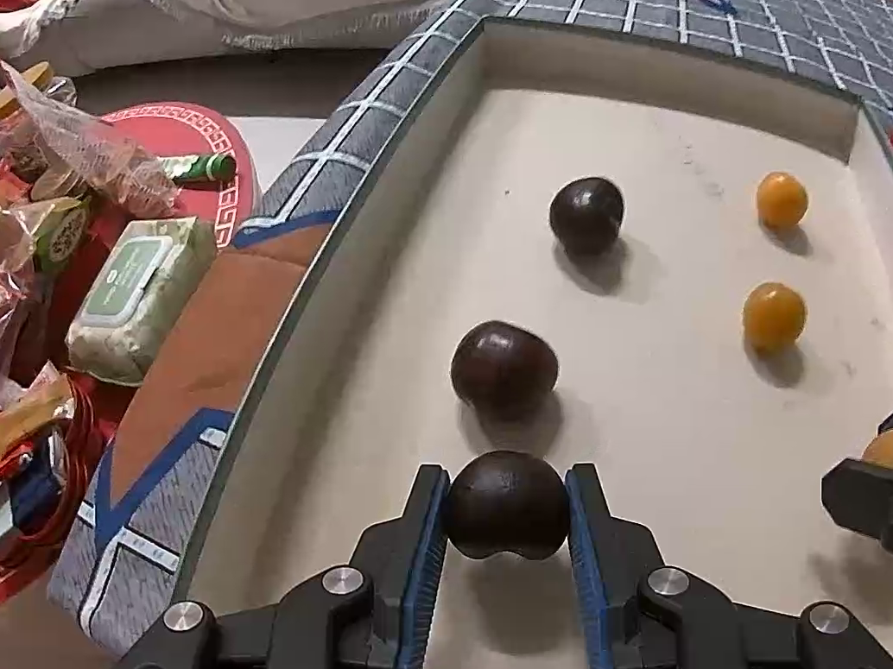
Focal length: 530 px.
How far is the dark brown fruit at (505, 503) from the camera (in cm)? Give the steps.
True size ≈ 2.2 cm
Edge pixels: (505, 553), (507, 451)
Size in pixels = √((507 - 505)² + (553 - 451)²) = 102 px
Distance from the camera = focal length × true size / size in pixels = 530 × 2.2 / 102 = 11.4 cm
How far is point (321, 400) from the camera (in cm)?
14.9
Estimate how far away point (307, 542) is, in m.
0.132
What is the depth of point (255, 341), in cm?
16.5
